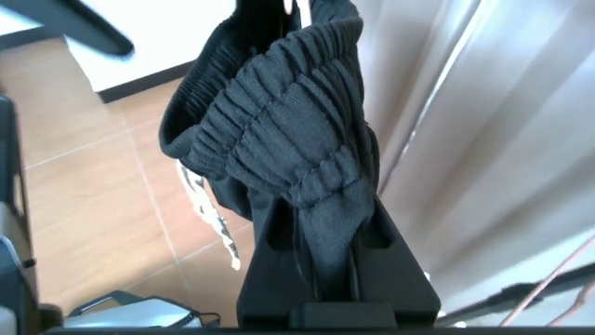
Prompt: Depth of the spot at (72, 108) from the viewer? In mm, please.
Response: Around 1661 millimetres.

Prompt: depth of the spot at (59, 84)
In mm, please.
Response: Roughly 1765 millimetres.

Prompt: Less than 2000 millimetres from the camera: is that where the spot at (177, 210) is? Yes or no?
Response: yes

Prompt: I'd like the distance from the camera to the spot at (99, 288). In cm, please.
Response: 114.2 centimetres from the camera.

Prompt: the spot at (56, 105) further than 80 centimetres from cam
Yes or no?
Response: yes

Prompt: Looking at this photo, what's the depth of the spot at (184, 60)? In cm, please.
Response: Around 182.7 centimetres.

